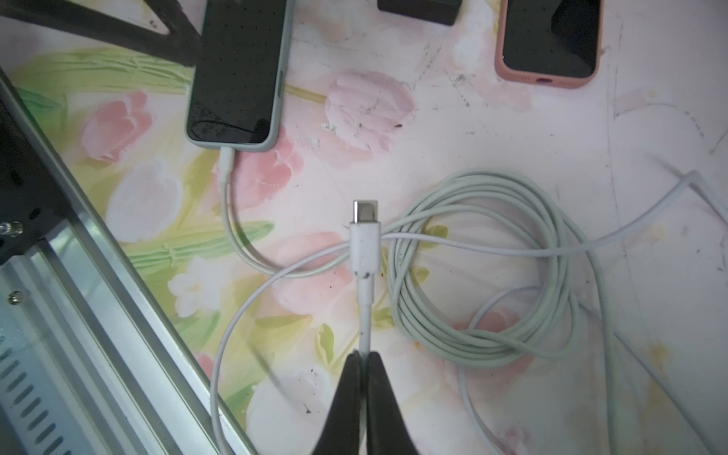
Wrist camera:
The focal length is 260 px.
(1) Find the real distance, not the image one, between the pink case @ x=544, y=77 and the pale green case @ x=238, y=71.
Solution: 24.6 centimeters
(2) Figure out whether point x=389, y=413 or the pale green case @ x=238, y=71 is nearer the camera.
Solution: point x=389, y=413
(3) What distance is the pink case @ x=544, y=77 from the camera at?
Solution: 19.9 centimeters
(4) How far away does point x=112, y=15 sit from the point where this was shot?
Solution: 23.6 centimeters
